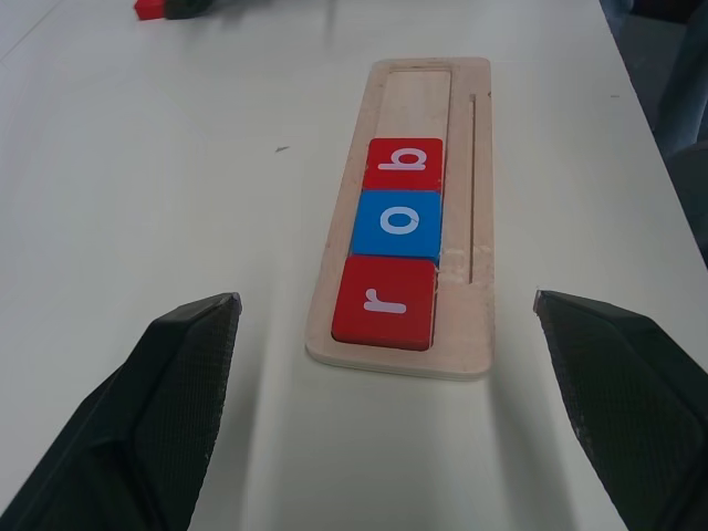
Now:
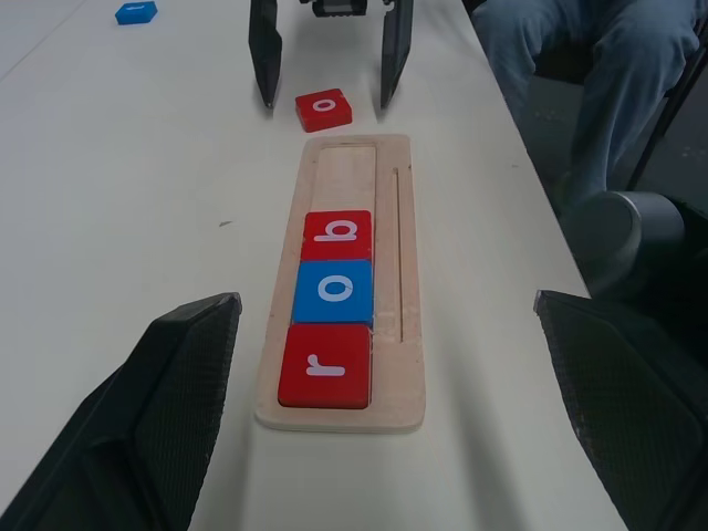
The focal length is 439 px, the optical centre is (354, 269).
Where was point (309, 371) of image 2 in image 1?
[366, 305]
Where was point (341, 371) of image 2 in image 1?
[401, 308]
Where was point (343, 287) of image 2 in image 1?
[408, 219]
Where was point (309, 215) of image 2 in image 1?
[373, 141]
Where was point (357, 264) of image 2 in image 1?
[425, 196]
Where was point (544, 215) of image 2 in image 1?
[646, 154]
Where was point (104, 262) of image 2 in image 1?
[158, 183]
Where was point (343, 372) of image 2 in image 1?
[404, 309]
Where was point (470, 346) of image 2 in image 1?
hidden
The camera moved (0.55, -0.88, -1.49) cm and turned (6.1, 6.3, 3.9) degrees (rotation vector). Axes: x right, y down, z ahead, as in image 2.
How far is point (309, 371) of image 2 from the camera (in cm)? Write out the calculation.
In image 1: (366, 305)
Lens distortion: small
Corrected for the turn = (366, 305) rotated by (-6.1, -6.3, -3.9) degrees = (322, 354)
Parallax in y = 354 - 371 = -17 px
Pixels from centre = 354 - 269 = 85 px
Depth = (focal length × move down - pixels from centre × move ahead) / parallax = (439 × (-0.88) - 85 × (-1.49)) / (-17) = (-386.32 - (-126.65)) / (-17) = -259.67 / (-17) = 15.3 cm
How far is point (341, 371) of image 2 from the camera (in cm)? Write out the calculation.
In image 1: (401, 308)
Lens distortion: small
Corrected for the turn = (401, 308) rotated by (-6.1, -6.3, -3.9) degrees = (357, 354)
Parallax in y = 354 - 371 = -17 px
Pixels from centre = 354 - 269 = 85 px
Depth = (focal length × move down - pixels from centre × move ahead) / parallax = (439 × (-0.88) - 85 × (-1.49)) / (-17) = (-386.32 - (-126.65)) / (-17) = -259.67 / (-17) = 15.3 cm
